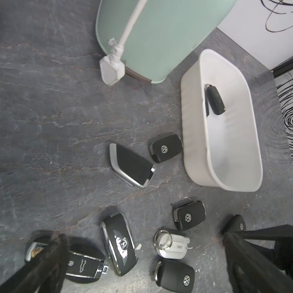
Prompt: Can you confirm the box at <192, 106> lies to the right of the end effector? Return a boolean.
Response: True

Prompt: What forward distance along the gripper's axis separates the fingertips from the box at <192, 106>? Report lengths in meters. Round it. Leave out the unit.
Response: 0.23

